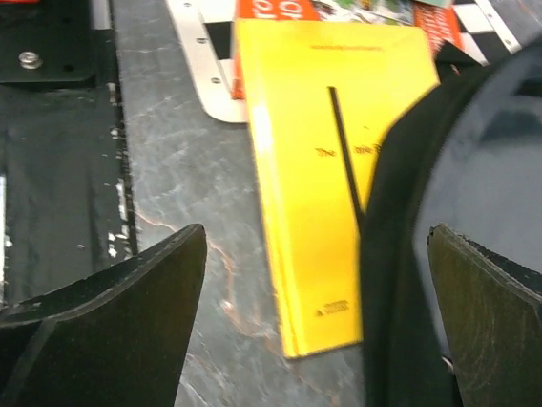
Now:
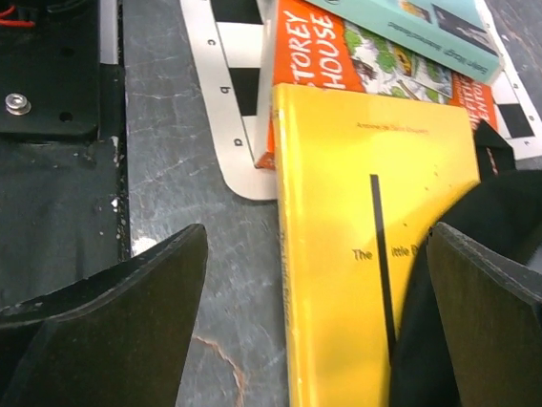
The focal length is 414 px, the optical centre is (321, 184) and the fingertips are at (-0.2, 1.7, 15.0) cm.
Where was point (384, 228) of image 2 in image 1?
[345, 129]
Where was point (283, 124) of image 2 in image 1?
[246, 56]
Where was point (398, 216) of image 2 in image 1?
[359, 121]
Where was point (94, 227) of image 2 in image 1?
[99, 151]
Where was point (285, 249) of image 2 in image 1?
[258, 172]
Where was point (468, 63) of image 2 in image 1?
out of view
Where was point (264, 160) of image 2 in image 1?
[238, 90]
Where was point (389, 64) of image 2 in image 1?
[347, 1]
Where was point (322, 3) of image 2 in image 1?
out of view
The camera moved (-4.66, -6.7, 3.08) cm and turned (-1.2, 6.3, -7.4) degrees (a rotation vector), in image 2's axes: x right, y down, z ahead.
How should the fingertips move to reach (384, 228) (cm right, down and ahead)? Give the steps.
In image 1: (345, 129)
Lens distortion: small
Corrected for the turn = (345, 129) rotated by (1.2, -6.3, 7.4) degrees = (307, 121)
Parallax in y = 121 − 228 = -107 px
Pixels from centre = 121 − 184 = -63 px
Depth = (focal length × move down − pixels from centre × move ahead) / parallax = (414 × (-6.7) − (-63) × 3.08) / (-107) = (-2773.8 − (-194.04)) / (-107) = -2579.76 / (-107) = 24.1 cm
Right of the camera = (x − centre x) × depth / focal length = (384 − 321) × 24.1 / 414 = 3.7 cm
Down from the camera = (y − centre y) × depth / focal length = (228 − 184) × 24.1 / 414 = 2.6 cm
Offset = (right, down, depth) − fingertips = (3.7, 2.6, 24.1) − (-0.2, 1.7, 15.0) = (3.9, 0.9, 9.1) cm
Between the fingers? no
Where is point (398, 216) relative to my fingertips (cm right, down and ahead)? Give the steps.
In image 1: (359, 121)
Lens distortion: small
Corrected for the turn = (359, 121) rotated by (1.2, -6.3, 7.4) degrees = (322, 115)
Parallax in y = 115 − 216 = -101 px
Pixels from centre = 115 − 184 = -69 px
Depth = (focal length × move down − pixels from centre × move ahead) / parallax = (414 × (-6.7) − (-69) × 3.08) / (-101) = (-2773.8 − (-212.52)) / (-101) = -2561.28 / (-101) = 25.4 cm
Right of the camera = (x − centre x) × depth / focal length = (398 − 321) × 25.4 / 414 = 4.7 cm
Down from the camera = (y − centre y) × depth / focal length = (216 − 184) × 25.4 / 414 = 2.0 cm
Offset = (right, down, depth) − fingertips = (4.7, 2.0, 25.4) − (-0.2, 1.7, 15.0) = (4.9, 0.3, 10.4) cm
Between the fingers? no
